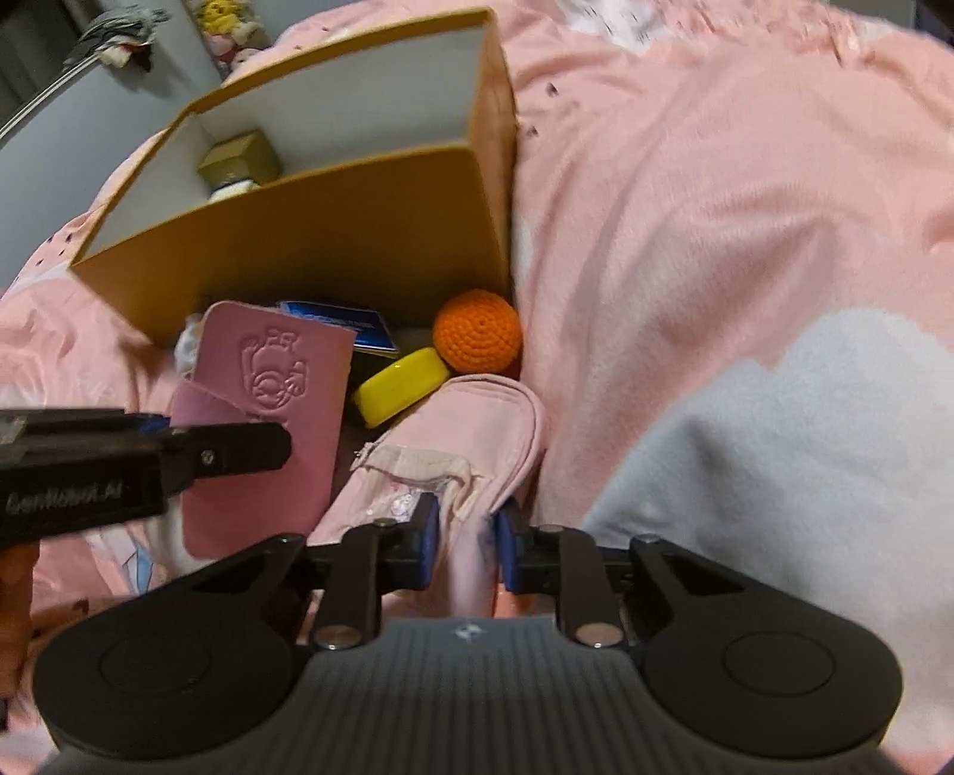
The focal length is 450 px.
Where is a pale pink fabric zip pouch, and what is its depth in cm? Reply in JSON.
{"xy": [460, 442], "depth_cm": 15.6}
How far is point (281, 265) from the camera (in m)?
0.213
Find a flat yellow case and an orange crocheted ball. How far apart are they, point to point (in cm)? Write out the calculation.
Flat yellow case: at (401, 385), depth ~ 20.4 cm
Orange crocheted ball: at (477, 331), depth ~ 20.5 cm
Difference in the image plane ~ 4.3 cm
Depth difference = 20.5 - 20.4 = 0.1 cm
Total distance = sqrt(difference in the image plane**2 + depth difference**2) = sqrt(4.3**2 + 0.1**2) = 4.3 cm
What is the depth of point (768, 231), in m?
0.104
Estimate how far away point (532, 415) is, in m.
0.153
